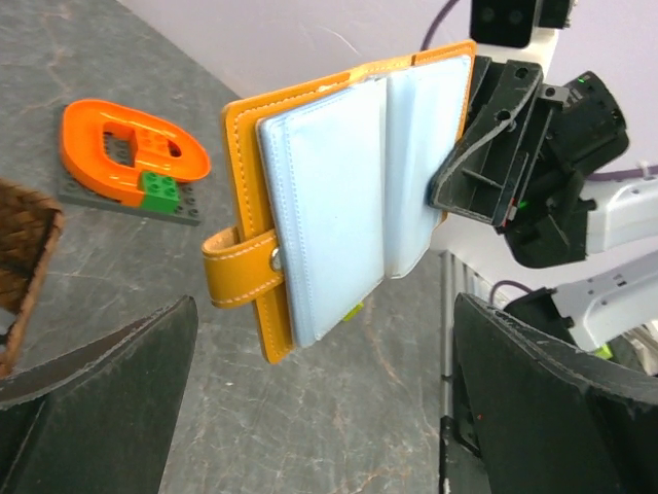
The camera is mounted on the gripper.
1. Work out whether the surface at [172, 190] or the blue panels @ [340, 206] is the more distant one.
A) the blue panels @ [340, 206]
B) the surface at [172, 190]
B
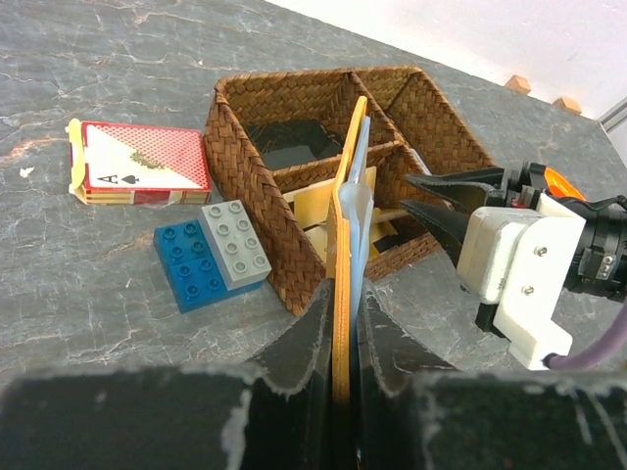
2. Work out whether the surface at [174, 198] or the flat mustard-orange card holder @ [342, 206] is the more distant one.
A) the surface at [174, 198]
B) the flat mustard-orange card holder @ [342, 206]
A
